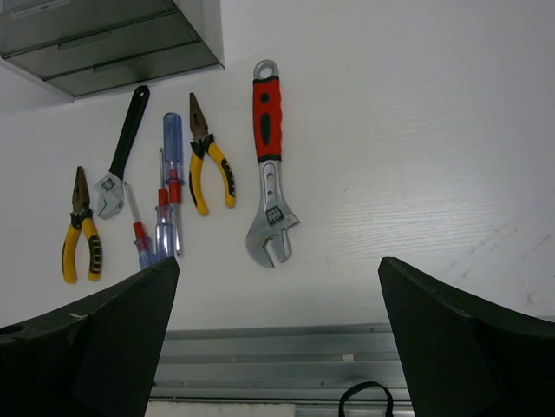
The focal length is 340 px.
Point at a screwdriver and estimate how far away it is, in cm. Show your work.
Location: (172, 121)
Edges: (171, 113), (177, 255)
Size in pixels = √((177 - 171)² + (255 - 113)²) = 142 px
Actual size ≈ 18.3 cm
Depth = focal length × actual size / size in pixels = 340 × 18.3 / 142 = 43.8 cm
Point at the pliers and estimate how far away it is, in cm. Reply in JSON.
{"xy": [203, 143], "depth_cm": 42.6}
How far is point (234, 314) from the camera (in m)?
0.397
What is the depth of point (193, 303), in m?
0.411
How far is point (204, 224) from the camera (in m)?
0.422
